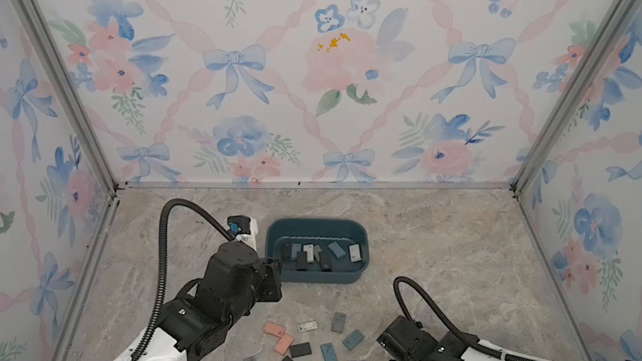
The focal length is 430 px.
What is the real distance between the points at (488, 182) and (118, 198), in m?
1.075
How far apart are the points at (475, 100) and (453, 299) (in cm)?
49.1
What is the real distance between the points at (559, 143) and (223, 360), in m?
0.986
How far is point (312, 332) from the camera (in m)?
0.946
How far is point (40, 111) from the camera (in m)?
0.930
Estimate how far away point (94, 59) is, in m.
0.964
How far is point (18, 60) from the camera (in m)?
0.867
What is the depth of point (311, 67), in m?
0.989
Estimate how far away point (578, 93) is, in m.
0.994
